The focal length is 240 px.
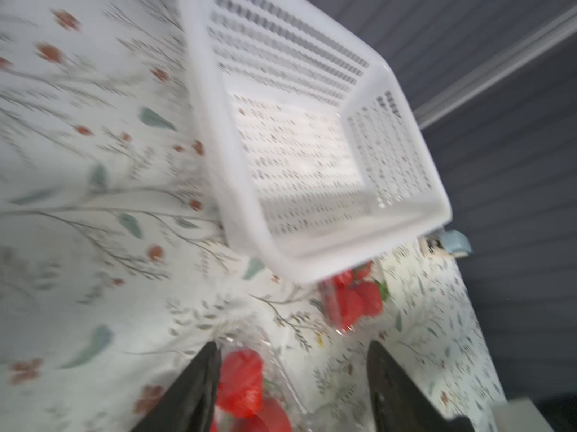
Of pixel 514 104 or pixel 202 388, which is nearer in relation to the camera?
pixel 202 388

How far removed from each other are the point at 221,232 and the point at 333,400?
197 mm

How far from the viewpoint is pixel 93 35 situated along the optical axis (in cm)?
21.9

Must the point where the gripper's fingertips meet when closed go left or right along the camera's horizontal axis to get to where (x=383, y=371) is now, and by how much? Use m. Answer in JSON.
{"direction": "right", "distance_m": 0.029}

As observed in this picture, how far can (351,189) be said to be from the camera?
1.291ft

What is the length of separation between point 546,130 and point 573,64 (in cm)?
12.8

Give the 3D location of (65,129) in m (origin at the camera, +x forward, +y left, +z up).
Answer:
(0.183, 0.166, 0.060)

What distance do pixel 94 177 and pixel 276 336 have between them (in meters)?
0.198

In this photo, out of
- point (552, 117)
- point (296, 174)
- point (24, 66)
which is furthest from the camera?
point (552, 117)

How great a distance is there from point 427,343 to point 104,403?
423 millimetres

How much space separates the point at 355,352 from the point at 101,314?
258mm

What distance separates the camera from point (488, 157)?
0.604m

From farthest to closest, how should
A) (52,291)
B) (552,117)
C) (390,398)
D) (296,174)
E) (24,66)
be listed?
1. (552,117)
2. (296,174)
3. (24,66)
4. (52,291)
5. (390,398)

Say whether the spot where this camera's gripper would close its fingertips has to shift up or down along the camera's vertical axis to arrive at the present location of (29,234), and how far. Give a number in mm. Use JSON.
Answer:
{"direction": "up", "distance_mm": 40}

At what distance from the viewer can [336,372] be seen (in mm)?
263

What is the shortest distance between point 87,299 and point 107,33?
0.224m

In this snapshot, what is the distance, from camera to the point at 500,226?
0.579m

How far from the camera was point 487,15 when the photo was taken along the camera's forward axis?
47.9 centimetres

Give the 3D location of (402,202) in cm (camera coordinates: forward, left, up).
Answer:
(38.0, -18.0, 2.0)

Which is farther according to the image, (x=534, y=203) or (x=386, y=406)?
(x=534, y=203)

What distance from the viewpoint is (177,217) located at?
0.698 ft

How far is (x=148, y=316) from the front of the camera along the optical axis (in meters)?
0.177

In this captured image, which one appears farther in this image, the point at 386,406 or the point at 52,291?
the point at 52,291

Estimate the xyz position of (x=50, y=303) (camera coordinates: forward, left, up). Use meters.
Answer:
(0.150, 0.145, -0.050)

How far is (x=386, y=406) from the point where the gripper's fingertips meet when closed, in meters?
0.036

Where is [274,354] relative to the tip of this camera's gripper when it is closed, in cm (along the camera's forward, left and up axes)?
(13.1, 1.4, -7.0)

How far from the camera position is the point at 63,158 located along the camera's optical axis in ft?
0.581
